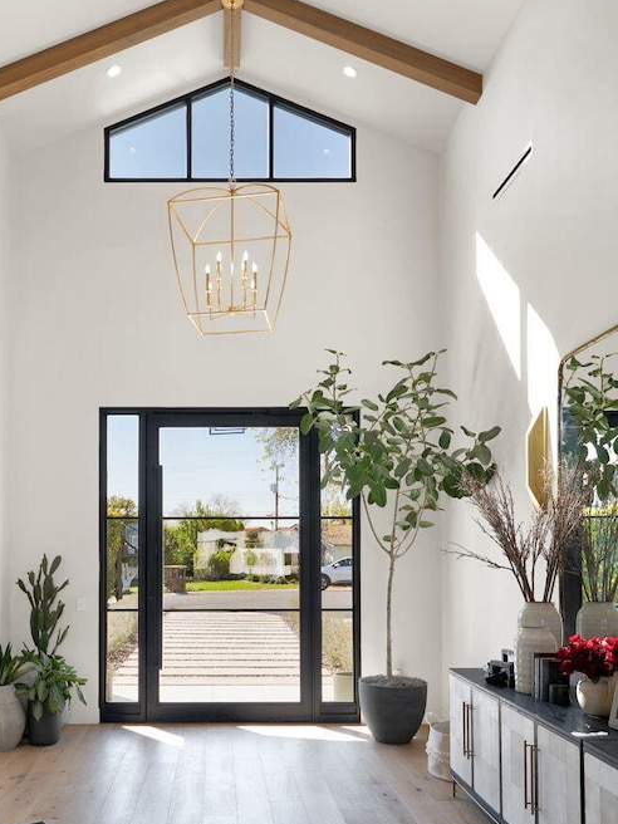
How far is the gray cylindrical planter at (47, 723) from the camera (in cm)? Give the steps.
Opposite edges: (44, 708), (44, 747)
True span ≈ 26.4 cm
Span in pixels = 747 − 708 = 39 px
Focal length ≈ 950 px
Distance from the camera = focal length × true span ÷ span in pixels = 950 × 26.4 ÷ 39 = 643.1 cm
